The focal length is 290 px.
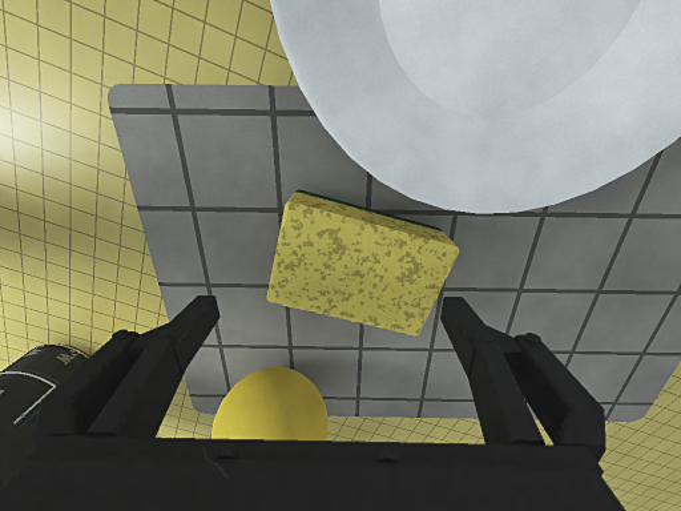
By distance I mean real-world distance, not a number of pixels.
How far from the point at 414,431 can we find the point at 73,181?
0.296 m

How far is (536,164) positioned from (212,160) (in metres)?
0.164

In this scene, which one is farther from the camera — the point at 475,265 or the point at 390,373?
the point at 390,373

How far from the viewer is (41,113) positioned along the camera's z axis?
0.148 m

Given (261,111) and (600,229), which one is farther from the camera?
(600,229)

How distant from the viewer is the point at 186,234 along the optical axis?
173mm

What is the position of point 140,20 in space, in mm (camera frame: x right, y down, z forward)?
(-91, -107, 132)

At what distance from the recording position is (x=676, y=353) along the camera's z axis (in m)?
0.205

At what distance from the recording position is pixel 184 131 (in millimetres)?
150

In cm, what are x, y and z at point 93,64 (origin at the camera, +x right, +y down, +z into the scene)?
(-11.8, -9.2, 13.9)

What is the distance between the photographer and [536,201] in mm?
138

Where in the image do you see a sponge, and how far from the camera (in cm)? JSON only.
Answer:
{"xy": [358, 264], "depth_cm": 14.5}

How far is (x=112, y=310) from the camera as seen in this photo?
197mm

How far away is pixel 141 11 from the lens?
130mm

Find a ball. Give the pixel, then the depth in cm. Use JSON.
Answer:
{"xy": [272, 409], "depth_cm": 16.2}

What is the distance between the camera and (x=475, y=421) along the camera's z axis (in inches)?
9.38

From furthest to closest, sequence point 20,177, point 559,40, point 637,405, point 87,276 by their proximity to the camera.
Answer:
1. point 637,405
2. point 87,276
3. point 20,177
4. point 559,40

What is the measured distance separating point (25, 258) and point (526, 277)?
0.315 metres

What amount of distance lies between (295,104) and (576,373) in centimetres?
26.5
